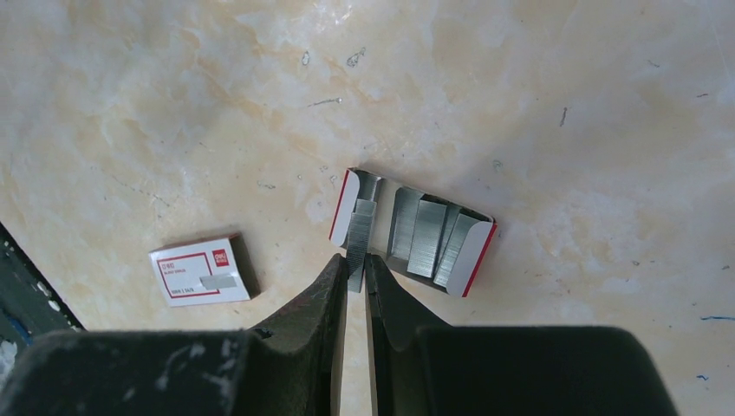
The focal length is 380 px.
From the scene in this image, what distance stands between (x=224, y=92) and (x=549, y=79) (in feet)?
0.511

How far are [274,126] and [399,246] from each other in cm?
8.8

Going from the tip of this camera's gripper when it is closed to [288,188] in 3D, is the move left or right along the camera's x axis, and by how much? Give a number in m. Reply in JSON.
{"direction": "left", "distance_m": 0.038}

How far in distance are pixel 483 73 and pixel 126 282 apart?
0.272 metres

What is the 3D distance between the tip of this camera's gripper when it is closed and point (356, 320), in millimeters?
71

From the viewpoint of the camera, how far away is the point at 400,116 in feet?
0.555

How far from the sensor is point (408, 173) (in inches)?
6.89

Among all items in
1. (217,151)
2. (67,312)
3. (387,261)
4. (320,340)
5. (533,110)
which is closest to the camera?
(320,340)

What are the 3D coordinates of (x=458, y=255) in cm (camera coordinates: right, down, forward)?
(4.1, 2.0, 16.9)

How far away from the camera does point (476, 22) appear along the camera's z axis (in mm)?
149

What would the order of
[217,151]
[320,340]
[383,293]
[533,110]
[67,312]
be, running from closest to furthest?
[320,340] → [383,293] → [533,110] → [217,151] → [67,312]

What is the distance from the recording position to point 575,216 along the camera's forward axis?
15.5 cm

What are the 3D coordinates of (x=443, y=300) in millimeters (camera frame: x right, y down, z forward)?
(38, 45, 186)

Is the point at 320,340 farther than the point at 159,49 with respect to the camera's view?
No

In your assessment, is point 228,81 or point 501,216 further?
point 228,81

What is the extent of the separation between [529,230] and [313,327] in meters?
0.119

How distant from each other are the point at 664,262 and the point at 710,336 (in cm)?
3.6

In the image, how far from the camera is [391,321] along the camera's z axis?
0.266ft

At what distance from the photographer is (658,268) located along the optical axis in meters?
0.150

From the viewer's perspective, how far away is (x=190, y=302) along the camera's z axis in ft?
0.768

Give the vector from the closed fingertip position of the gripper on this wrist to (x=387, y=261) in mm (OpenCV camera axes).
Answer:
(14, 5, 39)

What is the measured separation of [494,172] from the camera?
161 millimetres

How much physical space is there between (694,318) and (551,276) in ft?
0.181

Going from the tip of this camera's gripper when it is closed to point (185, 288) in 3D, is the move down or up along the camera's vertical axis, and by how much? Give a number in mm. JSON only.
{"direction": "down", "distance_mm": 28}

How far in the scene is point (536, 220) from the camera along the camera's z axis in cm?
16.1

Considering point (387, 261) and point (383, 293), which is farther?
point (387, 261)

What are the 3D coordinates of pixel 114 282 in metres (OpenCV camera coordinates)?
(-0.187, 0.053, 0.274)
